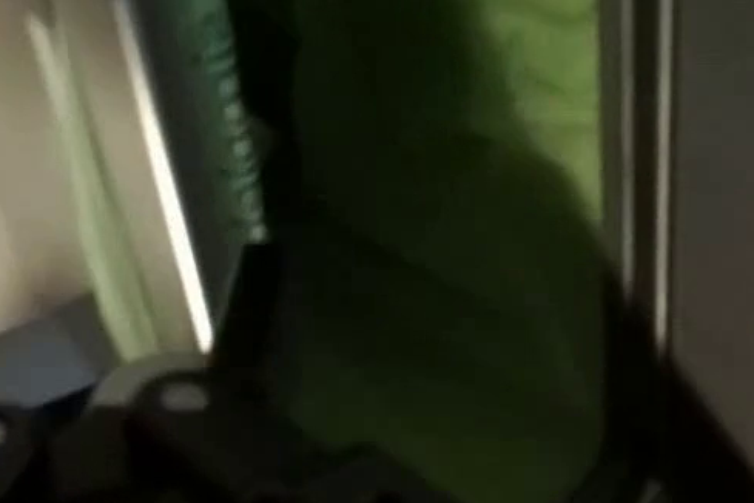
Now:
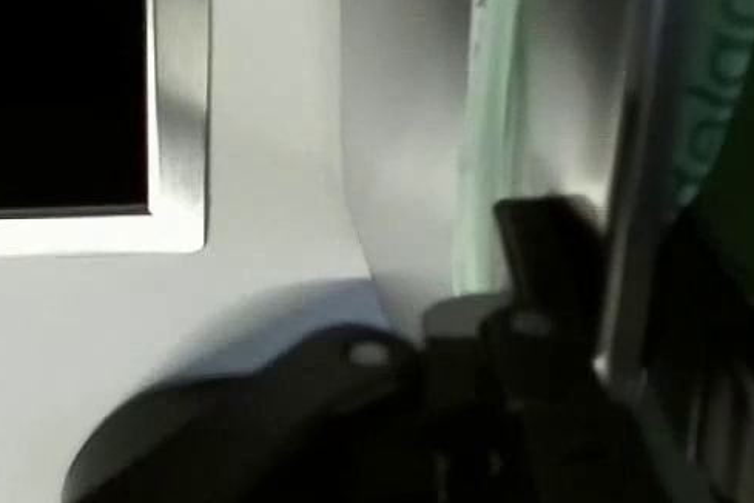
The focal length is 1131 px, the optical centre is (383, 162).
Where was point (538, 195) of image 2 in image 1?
moved
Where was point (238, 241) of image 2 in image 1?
out of view
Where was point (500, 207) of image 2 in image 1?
moved
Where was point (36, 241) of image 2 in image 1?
out of view
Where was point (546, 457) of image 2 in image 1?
on the gripper
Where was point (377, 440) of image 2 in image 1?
on the gripper
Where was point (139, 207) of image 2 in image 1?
out of view
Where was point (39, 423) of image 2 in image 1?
out of view
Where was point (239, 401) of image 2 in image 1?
on the gripper
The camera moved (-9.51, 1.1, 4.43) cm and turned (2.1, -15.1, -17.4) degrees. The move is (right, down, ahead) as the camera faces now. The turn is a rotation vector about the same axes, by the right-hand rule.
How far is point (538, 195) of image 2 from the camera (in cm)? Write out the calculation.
Same point in image 1: it moved, so can't triangulate
Depth ~ 16.4 cm
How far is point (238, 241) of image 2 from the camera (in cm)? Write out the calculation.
Same point in image 1: out of view, so can't triangulate
Depth ~ 38.5 cm
